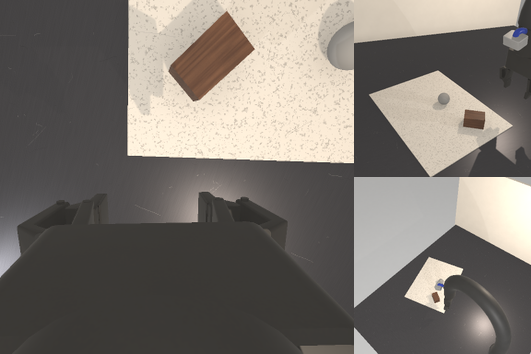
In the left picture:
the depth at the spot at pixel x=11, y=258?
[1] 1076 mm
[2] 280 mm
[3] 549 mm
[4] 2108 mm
[2]

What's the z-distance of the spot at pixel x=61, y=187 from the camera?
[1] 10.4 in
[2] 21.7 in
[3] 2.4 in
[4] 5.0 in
[1]

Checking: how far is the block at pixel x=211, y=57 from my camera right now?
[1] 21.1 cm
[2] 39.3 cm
[1]

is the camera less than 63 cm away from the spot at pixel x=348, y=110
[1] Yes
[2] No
[1]

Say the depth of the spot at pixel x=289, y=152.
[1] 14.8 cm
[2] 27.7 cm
[2]

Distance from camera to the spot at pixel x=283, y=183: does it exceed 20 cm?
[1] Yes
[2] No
[1]

